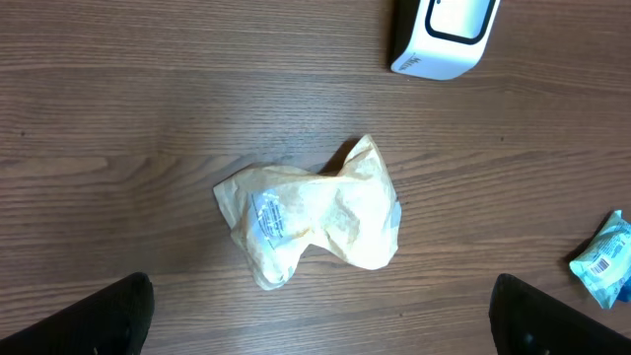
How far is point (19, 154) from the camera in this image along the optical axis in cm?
30.1

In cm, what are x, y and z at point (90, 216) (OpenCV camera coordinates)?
(-22.8, 3.8, 31.8)

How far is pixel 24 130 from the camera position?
301 mm

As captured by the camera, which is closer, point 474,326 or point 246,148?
point 246,148

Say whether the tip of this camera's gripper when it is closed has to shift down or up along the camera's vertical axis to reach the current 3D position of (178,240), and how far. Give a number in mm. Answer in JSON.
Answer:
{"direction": "down", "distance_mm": 32}

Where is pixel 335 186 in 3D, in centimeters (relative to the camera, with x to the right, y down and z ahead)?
(1.9, 0.9, 32.4)

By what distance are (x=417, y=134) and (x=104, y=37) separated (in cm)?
35.6

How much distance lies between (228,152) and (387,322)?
0.944 ft

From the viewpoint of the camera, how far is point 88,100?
1.025 ft

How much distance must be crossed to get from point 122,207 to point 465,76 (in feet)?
1.413

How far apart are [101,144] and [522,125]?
0.512 m

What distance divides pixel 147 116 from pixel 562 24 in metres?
0.551

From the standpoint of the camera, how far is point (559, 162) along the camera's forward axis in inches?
17.86

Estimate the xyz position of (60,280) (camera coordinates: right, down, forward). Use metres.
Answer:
(-0.255, 0.102, 0.315)

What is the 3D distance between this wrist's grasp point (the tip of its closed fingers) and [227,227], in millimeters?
274

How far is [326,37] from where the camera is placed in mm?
366

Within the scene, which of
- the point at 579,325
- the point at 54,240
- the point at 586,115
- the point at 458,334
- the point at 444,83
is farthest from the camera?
the point at 586,115

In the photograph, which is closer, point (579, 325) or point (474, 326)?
point (579, 325)

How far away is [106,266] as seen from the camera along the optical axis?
32.4cm

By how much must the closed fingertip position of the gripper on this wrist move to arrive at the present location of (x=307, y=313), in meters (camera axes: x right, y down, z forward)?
(-0.011, 0.126, 0.283)

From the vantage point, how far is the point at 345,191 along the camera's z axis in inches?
12.86

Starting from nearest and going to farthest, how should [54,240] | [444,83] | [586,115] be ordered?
[54,240], [444,83], [586,115]

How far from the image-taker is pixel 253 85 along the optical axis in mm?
349

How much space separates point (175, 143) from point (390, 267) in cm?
29.1

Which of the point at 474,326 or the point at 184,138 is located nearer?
the point at 184,138

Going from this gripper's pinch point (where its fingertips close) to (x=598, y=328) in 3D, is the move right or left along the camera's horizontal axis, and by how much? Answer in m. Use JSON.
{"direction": "right", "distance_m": 0.055}

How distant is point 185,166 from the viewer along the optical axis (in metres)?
0.337
